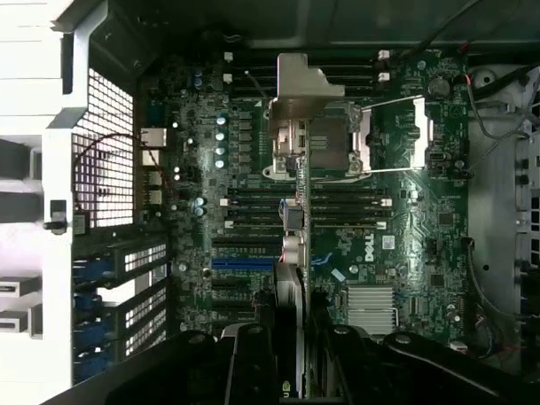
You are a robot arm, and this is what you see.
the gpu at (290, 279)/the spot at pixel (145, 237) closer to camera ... gpu at (290, 279)
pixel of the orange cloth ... Not in view.
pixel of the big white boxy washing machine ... Not visible.
